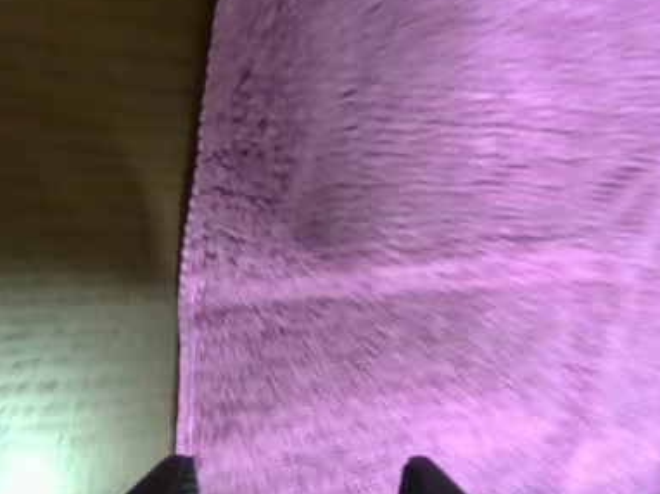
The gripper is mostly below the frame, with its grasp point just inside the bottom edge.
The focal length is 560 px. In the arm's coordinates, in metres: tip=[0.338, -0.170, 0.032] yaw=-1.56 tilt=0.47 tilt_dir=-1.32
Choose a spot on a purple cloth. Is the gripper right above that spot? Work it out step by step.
Purple cloth: pixel (514, 266)
Where the gripper would land: (208, 373)
Error right in the image ≈ 0.092 m
Error up in the image ≈ 0.015 m
Image right, in the arm's axes = (cos(yaw), sin(yaw)) = (cos(-1.56), sin(-1.56)) = (0.011, -1.000)
Image up, in the arm's axes = (-sin(yaw), cos(yaw)) = (1.000, 0.011)
Move = error right × image right + error up × image up = 0.092 × (0.011, -1.000) + 0.015 × (1.000, 0.011) = (0.016, -0.092) m
New position = tip + move = (0.338, -0.170) + (0.016, -0.092) = (0.354, -0.262) m
Length of the move = √(0.016² + (-0.092)²) = 0.093 m
Lined up (within 0.02 m)? 0.093 ≥ 0.02, so no
